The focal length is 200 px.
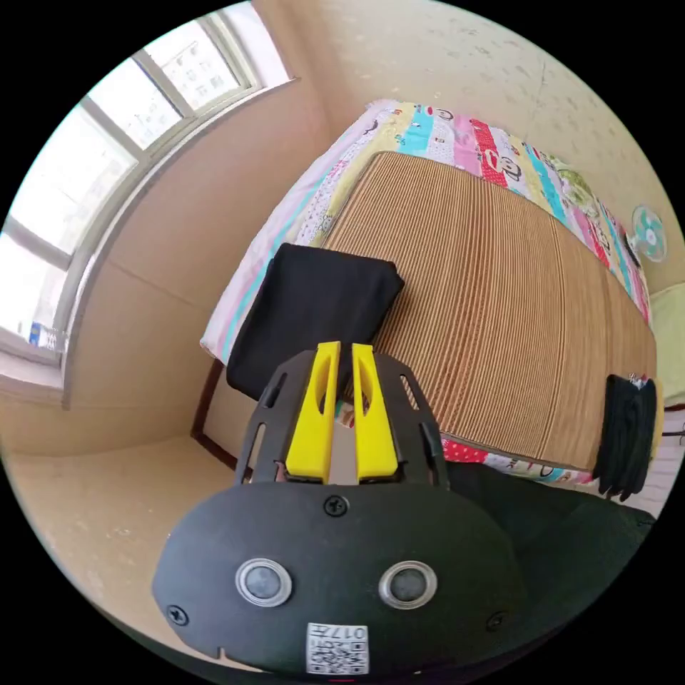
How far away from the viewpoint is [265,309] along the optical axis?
42.5cm

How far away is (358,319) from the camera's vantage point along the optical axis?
0.365 metres

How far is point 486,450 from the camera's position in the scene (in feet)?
1.099

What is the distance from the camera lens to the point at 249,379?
410 millimetres

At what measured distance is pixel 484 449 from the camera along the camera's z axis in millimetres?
338

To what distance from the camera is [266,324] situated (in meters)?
0.421
